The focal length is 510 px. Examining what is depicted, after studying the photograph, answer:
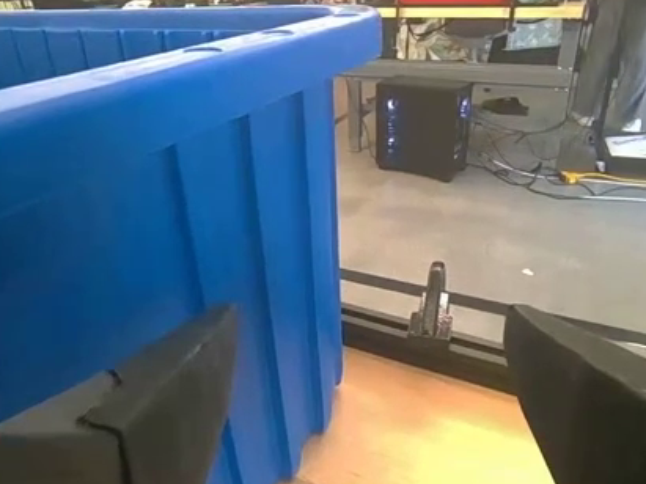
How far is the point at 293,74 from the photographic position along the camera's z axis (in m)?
0.134

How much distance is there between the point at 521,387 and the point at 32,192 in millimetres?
92

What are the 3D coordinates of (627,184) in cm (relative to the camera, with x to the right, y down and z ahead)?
(158.8, -29.9, 262.5)

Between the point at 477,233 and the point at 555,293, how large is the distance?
49.3 centimetres

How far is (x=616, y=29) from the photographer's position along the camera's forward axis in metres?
2.706

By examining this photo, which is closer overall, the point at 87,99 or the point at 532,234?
the point at 87,99

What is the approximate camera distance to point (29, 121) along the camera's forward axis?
0.074m

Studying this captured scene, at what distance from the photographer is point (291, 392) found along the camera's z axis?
207mm

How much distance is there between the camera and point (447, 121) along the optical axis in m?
2.654

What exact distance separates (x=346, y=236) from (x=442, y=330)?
6.527ft

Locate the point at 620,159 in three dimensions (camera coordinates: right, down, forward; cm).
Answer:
(158.0, -43.9, 268.4)

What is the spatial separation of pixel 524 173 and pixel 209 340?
296.4 cm

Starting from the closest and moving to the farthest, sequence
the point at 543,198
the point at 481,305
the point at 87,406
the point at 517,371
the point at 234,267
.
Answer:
the point at 87,406
the point at 517,371
the point at 234,267
the point at 481,305
the point at 543,198

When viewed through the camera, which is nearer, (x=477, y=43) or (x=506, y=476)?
(x=506, y=476)

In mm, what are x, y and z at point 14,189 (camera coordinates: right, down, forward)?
(-45, -8, 74)

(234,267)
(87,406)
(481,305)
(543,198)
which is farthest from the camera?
(543,198)

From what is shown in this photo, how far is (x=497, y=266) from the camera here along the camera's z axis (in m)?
2.015

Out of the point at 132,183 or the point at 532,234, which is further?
the point at 532,234

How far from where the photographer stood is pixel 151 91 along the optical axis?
3.66 inches

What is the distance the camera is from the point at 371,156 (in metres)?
3.168

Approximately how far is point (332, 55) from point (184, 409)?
111 mm

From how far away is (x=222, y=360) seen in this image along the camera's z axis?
0.096 m

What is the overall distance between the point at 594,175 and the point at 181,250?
116.71 inches
